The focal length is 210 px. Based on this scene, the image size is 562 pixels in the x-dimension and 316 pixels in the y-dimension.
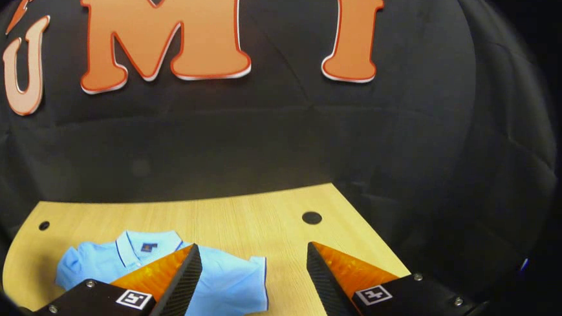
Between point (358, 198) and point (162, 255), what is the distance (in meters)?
0.625

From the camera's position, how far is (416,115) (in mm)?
524

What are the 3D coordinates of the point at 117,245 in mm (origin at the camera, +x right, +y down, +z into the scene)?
(-361, 232, 322)

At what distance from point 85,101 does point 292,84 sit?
46.2 centimetres

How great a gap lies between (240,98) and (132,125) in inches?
9.67

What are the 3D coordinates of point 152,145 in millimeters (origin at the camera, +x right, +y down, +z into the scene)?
(-285, -33, 401)

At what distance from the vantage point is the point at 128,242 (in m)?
0.340

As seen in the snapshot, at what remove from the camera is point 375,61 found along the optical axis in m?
0.439

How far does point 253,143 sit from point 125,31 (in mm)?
406

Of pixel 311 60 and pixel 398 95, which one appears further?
pixel 398 95

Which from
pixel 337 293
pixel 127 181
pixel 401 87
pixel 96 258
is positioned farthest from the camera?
pixel 401 87

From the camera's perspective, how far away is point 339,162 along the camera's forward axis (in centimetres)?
59.7

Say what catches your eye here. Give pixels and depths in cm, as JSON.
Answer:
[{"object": "wooden table", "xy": [235, 223], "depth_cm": 46.7}, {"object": "black cloth wall", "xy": [247, 139], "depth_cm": 46.8}, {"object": "light blue short-sleeved shirt", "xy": [215, 300], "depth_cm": 26.4}]

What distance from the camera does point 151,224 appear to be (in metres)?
0.423

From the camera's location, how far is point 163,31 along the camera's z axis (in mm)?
271

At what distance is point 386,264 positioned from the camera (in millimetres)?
348

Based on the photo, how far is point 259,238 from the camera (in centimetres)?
42.8

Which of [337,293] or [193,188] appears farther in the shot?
[193,188]
